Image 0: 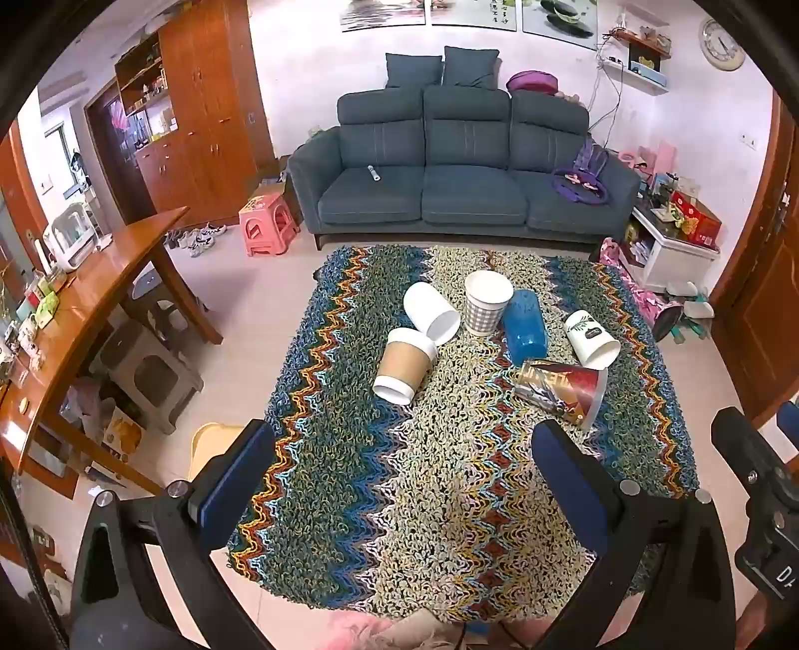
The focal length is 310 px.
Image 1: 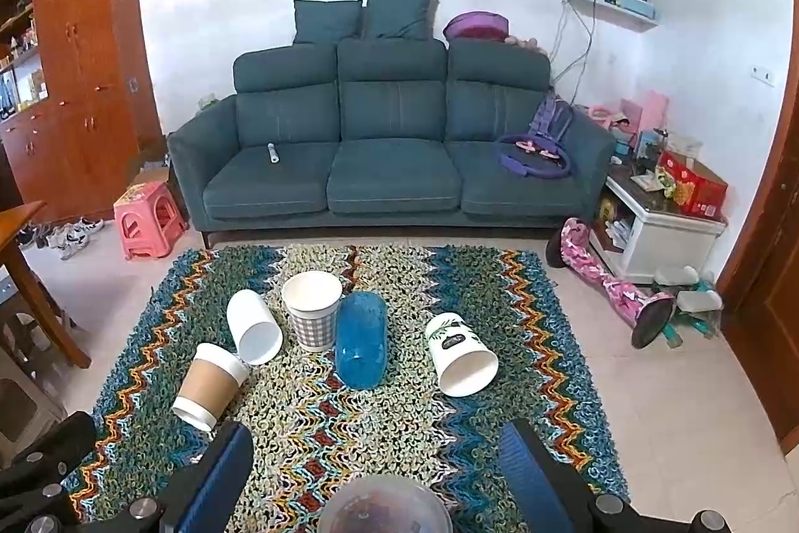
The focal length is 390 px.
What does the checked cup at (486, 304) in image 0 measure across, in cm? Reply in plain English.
I'd estimate 6.0 centimetres.
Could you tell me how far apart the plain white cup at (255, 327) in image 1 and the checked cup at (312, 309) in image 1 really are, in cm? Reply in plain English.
Somewhere around 7.4 centimetres.
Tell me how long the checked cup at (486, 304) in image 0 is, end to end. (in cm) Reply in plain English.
9.9 centimetres or so.
